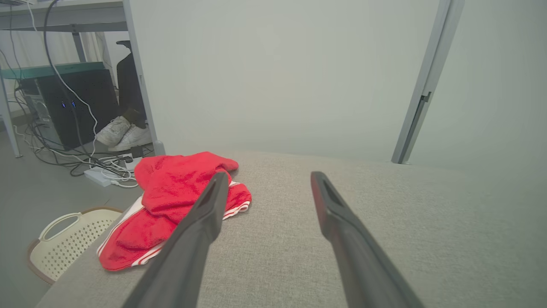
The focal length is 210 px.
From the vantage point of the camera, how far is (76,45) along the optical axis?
1.580 meters

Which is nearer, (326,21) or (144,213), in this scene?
(144,213)

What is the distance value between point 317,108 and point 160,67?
0.597 m

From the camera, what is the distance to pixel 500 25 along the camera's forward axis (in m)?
0.562

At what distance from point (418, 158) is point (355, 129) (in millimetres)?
277

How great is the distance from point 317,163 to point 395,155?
47.1cm

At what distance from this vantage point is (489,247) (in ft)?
0.883

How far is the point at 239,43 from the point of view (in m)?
0.690

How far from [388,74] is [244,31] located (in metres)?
0.485

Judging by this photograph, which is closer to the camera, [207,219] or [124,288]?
[207,219]

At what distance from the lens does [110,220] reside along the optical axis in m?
0.671

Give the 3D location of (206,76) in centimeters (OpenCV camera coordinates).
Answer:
(-24.3, -31.5, 75.5)

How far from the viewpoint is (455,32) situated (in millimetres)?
592

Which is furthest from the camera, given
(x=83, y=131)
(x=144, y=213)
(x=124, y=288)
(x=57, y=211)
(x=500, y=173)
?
(x=83, y=131)

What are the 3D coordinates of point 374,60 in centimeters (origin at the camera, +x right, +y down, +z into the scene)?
(31.8, -32.8, 65.4)

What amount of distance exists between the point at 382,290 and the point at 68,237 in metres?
0.863

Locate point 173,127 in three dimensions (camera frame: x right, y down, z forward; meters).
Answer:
(-0.419, -0.151, 0.875)

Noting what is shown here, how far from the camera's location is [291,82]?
724 mm

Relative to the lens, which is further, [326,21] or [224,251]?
[326,21]

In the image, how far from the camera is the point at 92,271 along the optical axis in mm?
250

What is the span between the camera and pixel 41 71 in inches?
44.06

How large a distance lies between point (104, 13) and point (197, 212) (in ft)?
3.719

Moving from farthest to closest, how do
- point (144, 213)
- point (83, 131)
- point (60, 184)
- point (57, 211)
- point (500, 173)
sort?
point (83, 131) → point (60, 184) → point (57, 211) → point (500, 173) → point (144, 213)
